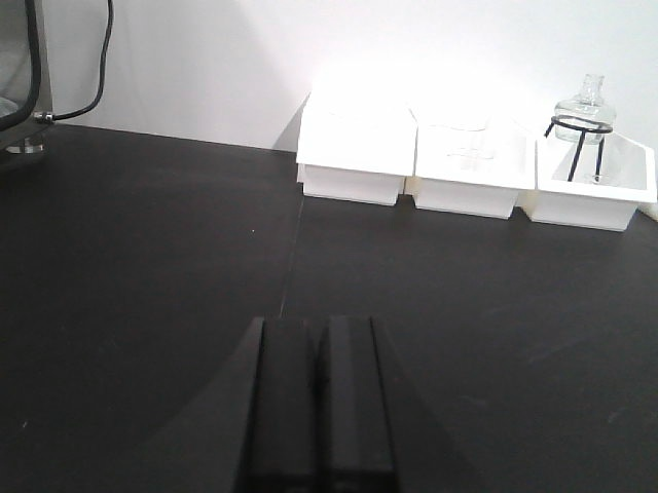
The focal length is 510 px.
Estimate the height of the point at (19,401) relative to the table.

Its height is 0 millimetres.

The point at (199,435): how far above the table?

It's 192 millimetres up.

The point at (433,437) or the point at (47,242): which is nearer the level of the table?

It's the point at (47,242).

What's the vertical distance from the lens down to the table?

The camera is at 253 millimetres.

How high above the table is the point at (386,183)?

Its height is 33 millimetres.

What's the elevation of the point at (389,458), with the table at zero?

It's 194 millimetres up.

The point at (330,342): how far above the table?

It's 190 millimetres up.

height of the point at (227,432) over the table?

It's 193 millimetres up.

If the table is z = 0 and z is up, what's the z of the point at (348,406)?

It's 192 millimetres up.

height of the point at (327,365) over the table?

It's 190 millimetres up.

